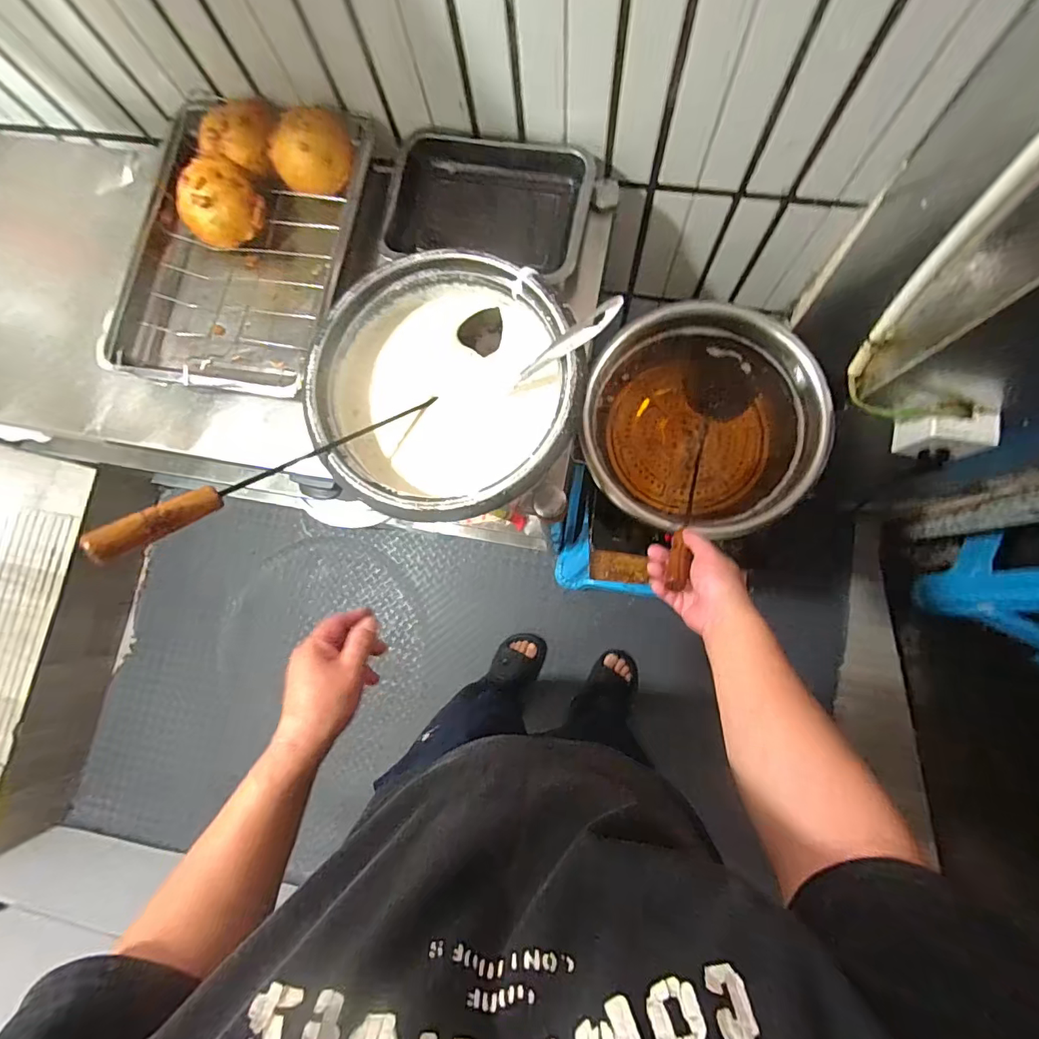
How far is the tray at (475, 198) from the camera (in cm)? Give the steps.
Edge pixels: (390, 189), (587, 219)
True span ≈ 25.5 cm
Span in the image = √((587 − 390)² + (219 − 189)²) = 199 px
Focal length ≈ 490 px
Depth = focal length × true span ÷ span in the image = 490 × 25.5 ÷ 199 = 62.8 cm
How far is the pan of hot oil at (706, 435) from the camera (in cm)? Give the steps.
Edge pixels: (580, 420), (834, 420)
True span ≈ 38.7 cm
Span in the image = 834 − 580 = 254 px
Depth = focal length × true span ÷ span in the image = 490 × 38.7 ÷ 254 = 74.7 cm
